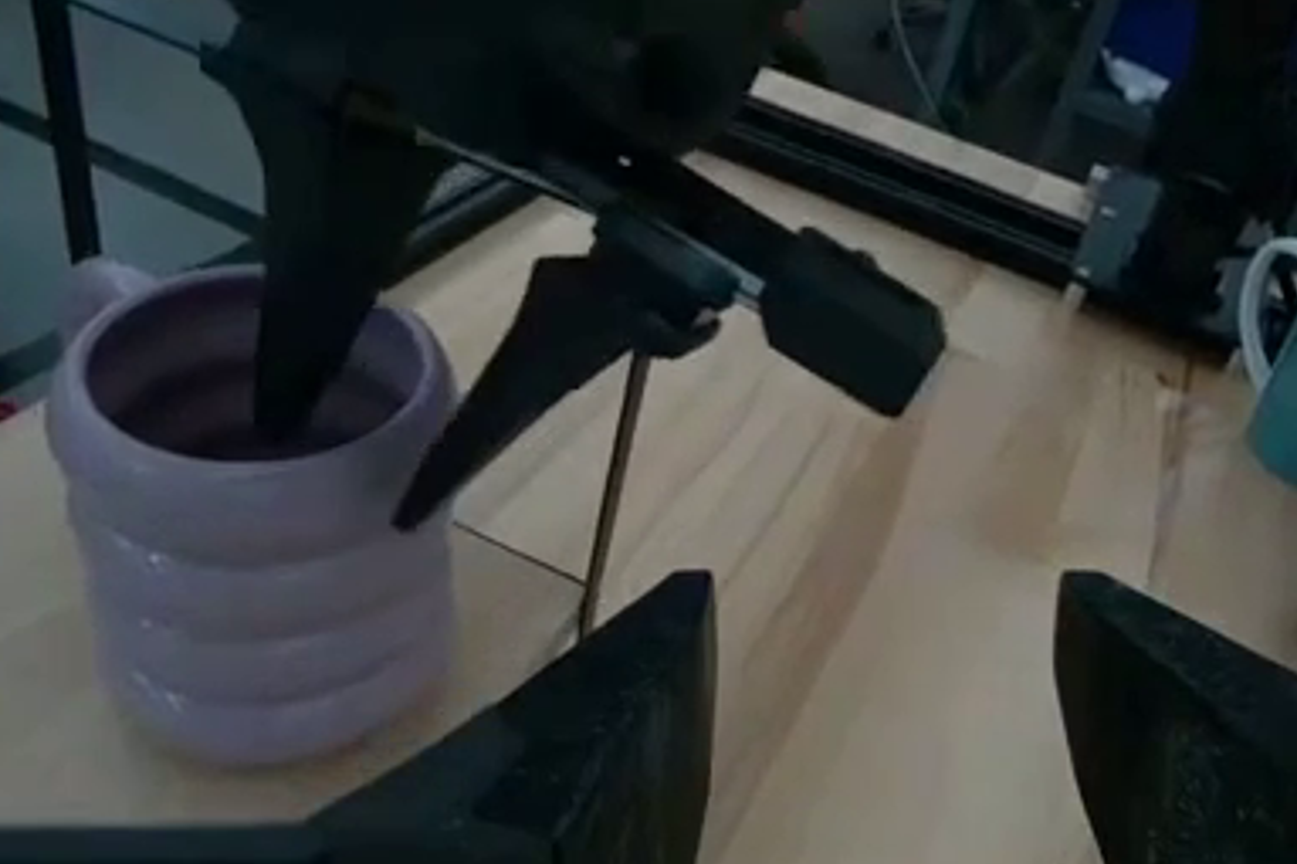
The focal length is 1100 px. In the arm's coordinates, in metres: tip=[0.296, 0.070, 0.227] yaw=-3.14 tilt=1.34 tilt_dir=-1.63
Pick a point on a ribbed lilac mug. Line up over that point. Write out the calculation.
Ribbed lilac mug: pixel (259, 547)
Where the gripper would land: below the picture
Offset right in the picture ≈ -0.105 m
Offset up in the picture ≈ 0.097 m
Picture right, in the arm's axes = (cos(yaw), sin(yaw)) = (cos(-3.14), sin(-3.14)) = (-1.000, -0.002)
Picture up, in the arm's axes = (-sin(yaw), cos(yaw)) = (0.002, -1.000)
Move = offset right · picture right + offset up · picture up = -0.105 · (-1.000, -0.002) + 0.097 · (0.002, -1.000) = (0.105, -0.097) m
New position = tip + move = (0.296, 0.070) + (0.105, -0.097) = (0.401, -0.027) m
Length of the move = √(0.105² + (-0.097)²) = 0.143 m
Lined up before the move (within 0.02 m)? 0.143 ≥ 0.02, so no
